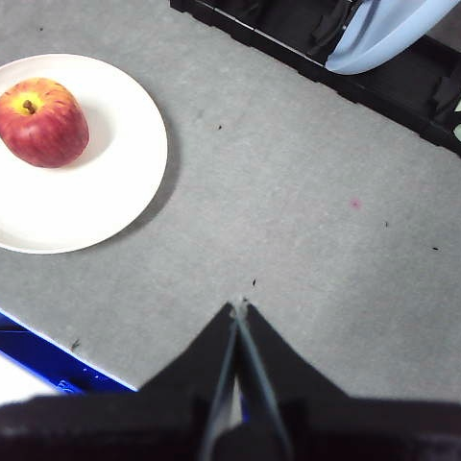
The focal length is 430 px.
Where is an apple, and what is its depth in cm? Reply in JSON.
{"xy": [37, 115], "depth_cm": 34.9}
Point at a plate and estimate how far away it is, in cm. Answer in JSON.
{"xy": [27, 208], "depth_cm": 39.4}
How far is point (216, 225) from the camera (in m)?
0.41
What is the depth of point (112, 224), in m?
0.39
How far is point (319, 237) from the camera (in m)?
0.42
